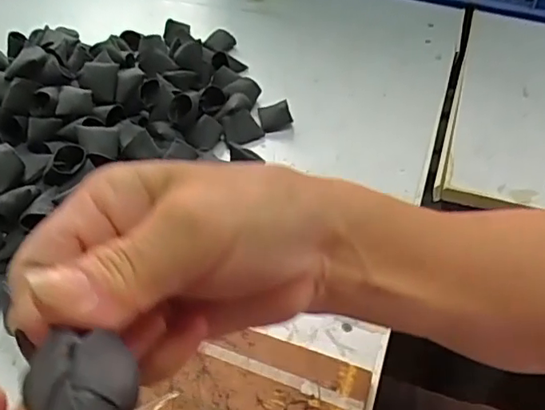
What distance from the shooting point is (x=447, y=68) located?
0.726 metres

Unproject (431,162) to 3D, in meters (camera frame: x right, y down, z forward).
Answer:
(0.158, -0.043, 0.579)

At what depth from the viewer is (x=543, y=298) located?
0.890 ft

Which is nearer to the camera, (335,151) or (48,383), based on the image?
(48,383)

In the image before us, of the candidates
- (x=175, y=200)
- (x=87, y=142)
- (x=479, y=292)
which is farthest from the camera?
(x=87, y=142)

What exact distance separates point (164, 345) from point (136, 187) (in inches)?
2.09

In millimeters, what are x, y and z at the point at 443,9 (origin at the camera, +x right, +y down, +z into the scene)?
(239, -277, 809)

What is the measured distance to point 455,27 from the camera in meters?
0.781

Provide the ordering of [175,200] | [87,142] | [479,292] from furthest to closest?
[87,142] → [479,292] → [175,200]

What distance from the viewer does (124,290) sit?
147mm

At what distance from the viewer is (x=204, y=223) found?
0.156 m

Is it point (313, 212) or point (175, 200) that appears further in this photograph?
point (313, 212)

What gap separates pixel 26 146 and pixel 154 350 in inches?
16.86

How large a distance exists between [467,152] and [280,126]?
0.189 m

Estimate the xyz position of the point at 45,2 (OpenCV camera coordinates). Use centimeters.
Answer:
(-37.0, -32.9, 84.8)

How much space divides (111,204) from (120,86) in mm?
430

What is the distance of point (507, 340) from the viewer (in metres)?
0.276

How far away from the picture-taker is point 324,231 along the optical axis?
189 mm

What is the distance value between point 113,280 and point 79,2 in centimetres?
82.0

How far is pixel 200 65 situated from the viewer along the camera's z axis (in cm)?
66.4

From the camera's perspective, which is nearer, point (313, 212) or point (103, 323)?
point (103, 323)

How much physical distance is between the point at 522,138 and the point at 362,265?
45.6 centimetres

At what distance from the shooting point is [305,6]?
0.856 meters
